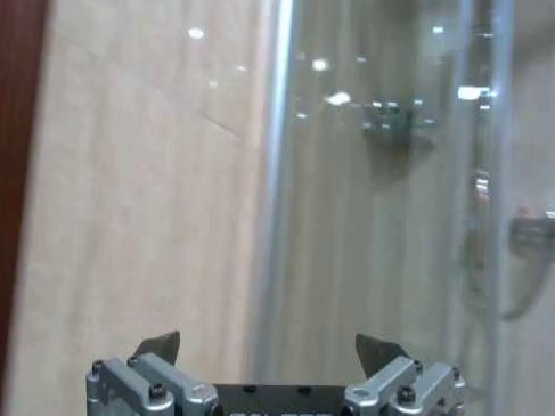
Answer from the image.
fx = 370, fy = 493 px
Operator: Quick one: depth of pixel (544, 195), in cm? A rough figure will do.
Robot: 121 cm
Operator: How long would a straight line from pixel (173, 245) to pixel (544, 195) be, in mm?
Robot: 1164 mm
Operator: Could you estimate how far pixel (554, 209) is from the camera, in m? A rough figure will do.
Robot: 1.19 m
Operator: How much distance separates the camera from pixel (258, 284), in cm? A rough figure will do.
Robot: 79 cm
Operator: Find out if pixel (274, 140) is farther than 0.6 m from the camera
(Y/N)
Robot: Y
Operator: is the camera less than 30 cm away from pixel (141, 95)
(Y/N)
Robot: N
